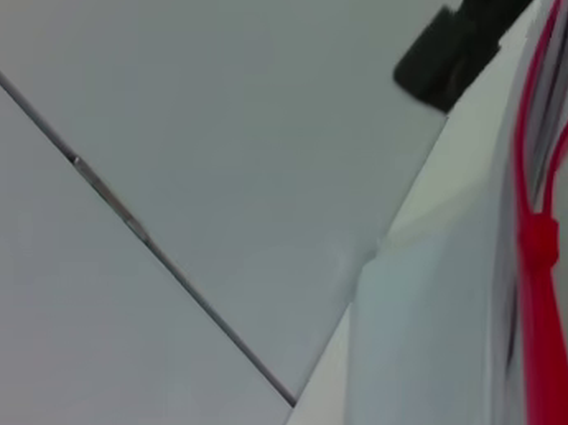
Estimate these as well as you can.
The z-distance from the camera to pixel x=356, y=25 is 48.7 cm.
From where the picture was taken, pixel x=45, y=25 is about 35.9 cm away.
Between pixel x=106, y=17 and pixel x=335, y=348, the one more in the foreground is pixel x=106, y=17.
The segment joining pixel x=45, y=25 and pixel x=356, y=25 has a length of 17.9 cm.
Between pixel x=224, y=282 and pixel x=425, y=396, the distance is 9.7 cm.
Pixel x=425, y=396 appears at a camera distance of 43.3 cm.
